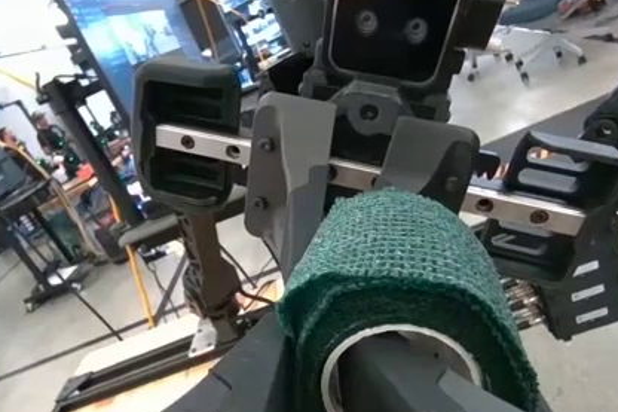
[request] For alignment with the green wrap at [407, 316], is a rightward move of the end effector required? Return a boolean.
[reply] true
[request] What is the depth value of the green wrap at [407, 316]? Write numbers in words.
[reply] nine centimetres
